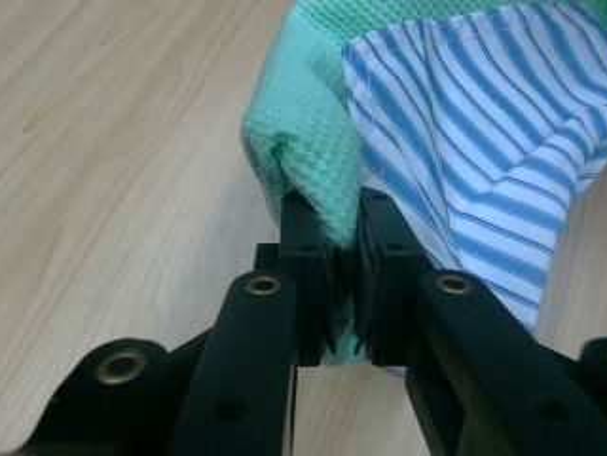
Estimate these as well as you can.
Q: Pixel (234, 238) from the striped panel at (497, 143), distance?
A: 13.0 centimeters
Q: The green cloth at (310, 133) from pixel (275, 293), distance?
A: 3.9 centimeters
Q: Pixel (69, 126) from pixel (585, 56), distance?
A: 26.7 centimeters
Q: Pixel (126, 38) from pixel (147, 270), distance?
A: 16.8 centimeters
